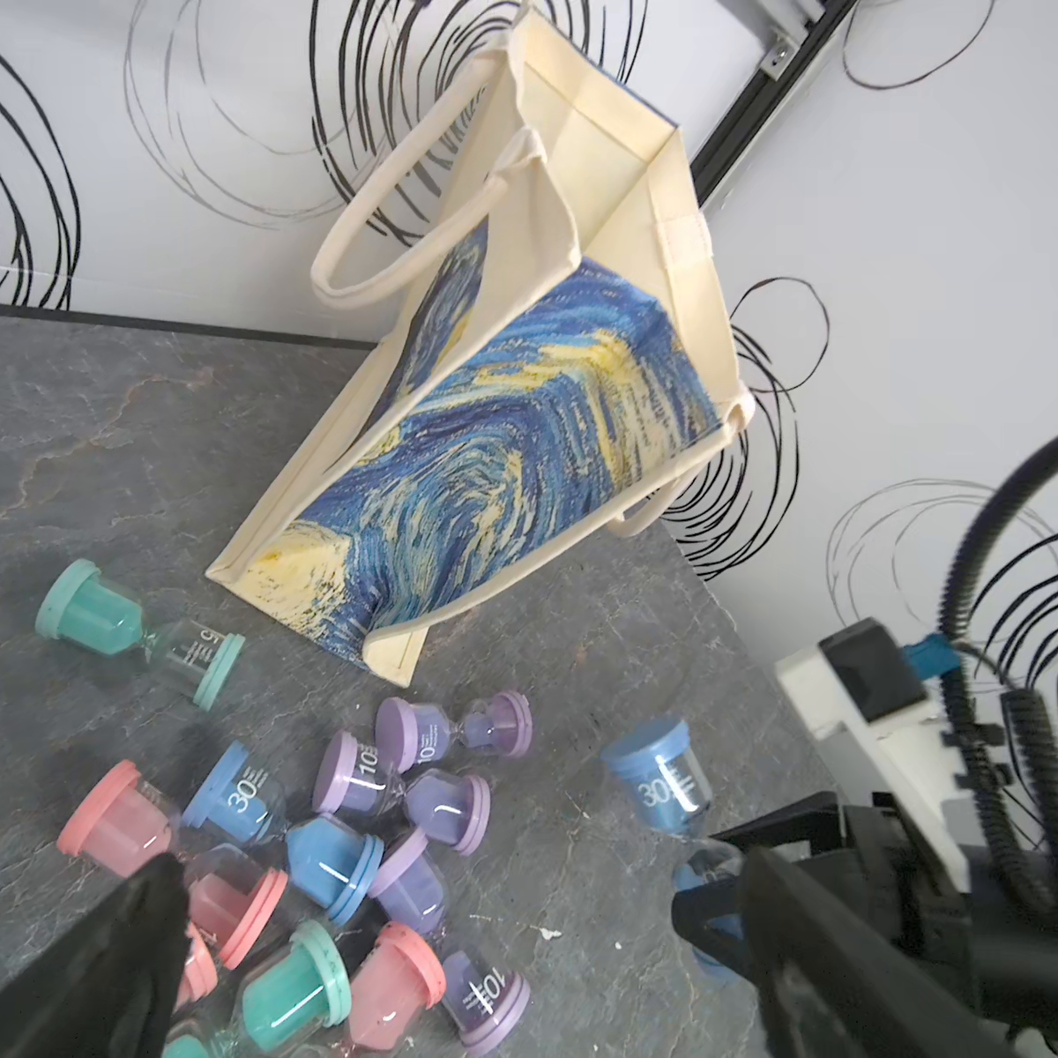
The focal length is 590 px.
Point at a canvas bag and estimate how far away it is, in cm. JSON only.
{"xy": [546, 398], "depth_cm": 31.9}
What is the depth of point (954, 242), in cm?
54.9
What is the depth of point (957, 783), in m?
0.227
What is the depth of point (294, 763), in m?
0.363
